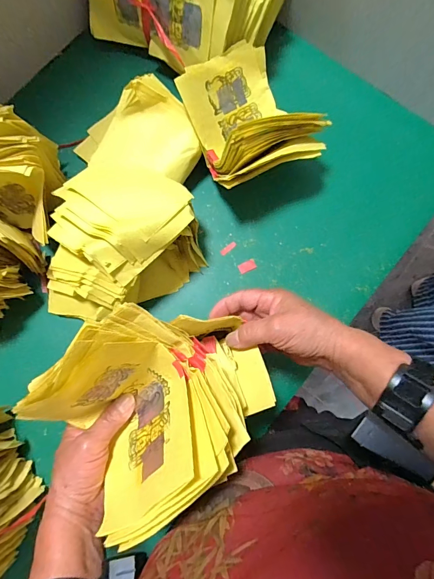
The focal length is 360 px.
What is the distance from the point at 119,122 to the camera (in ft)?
1.526

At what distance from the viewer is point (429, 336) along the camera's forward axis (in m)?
0.875

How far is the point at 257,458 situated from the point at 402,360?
0.164 m

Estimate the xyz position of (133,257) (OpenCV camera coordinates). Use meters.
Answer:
(-0.093, -0.036, 0.398)

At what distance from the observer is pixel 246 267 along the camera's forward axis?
0.497 meters

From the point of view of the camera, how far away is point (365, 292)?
49.0cm

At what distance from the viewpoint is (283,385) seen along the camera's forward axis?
18.27 inches

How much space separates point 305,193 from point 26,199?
0.378 meters

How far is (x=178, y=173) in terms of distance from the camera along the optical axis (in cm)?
46.3

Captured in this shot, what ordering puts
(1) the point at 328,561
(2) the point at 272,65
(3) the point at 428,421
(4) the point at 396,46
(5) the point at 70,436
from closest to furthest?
(1) the point at 328,561
(3) the point at 428,421
(5) the point at 70,436
(4) the point at 396,46
(2) the point at 272,65

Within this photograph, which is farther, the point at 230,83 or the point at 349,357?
the point at 230,83

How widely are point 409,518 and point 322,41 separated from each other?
0.622 metres

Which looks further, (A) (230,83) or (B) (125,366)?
(A) (230,83)

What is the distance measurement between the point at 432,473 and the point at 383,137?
45.7cm

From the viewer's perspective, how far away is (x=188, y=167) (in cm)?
47.4

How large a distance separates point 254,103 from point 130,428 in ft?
1.464

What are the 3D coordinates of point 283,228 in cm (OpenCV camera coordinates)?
(9.5, -8.8, 51.1)

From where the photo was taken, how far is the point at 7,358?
0.487 m

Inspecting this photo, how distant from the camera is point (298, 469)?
321 mm

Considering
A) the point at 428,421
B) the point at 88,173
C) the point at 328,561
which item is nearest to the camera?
the point at 328,561

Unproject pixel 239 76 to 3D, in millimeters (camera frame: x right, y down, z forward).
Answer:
(30, -285, 474)

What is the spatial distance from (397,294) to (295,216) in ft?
2.974

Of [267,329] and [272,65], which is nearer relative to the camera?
[267,329]
